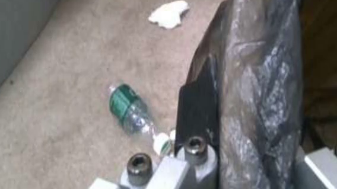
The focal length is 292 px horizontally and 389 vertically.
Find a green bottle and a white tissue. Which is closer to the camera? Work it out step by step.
Green bottle: at (125, 107), depth: about 58.7 cm
White tissue: at (170, 14), depth: about 88.0 cm
Comparison: 58.7 < 88.0
Closer: green bottle
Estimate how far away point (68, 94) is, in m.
0.70
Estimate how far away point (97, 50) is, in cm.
80.5
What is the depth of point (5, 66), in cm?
74.9
